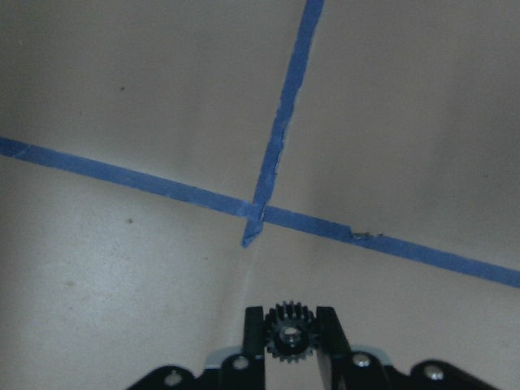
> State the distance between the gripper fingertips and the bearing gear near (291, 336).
0.008 meters
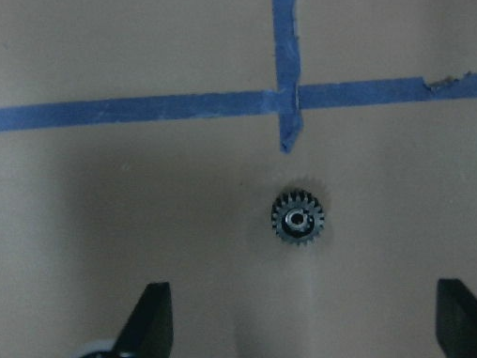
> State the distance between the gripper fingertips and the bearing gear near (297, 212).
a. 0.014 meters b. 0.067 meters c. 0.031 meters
c
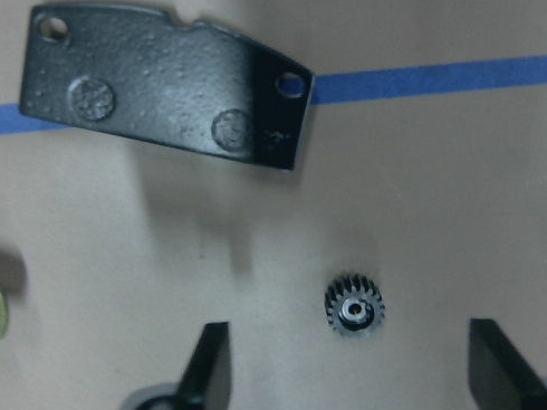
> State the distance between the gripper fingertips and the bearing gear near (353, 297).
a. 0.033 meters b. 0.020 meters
a
